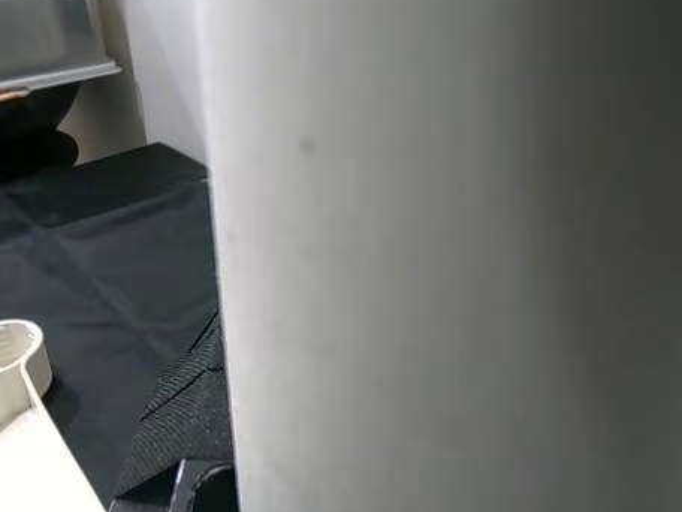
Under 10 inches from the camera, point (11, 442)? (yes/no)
No.
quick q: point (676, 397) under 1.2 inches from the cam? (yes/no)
No.
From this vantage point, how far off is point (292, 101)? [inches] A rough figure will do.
About 2 inches.
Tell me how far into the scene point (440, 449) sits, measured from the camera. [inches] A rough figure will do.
About 2 inches.
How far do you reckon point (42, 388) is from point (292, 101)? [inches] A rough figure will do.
About 15 inches.
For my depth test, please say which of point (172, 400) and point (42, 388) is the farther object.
Point (42, 388).
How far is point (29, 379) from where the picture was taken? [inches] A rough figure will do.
About 14 inches.
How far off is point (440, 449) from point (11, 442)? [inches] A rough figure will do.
About 13 inches.
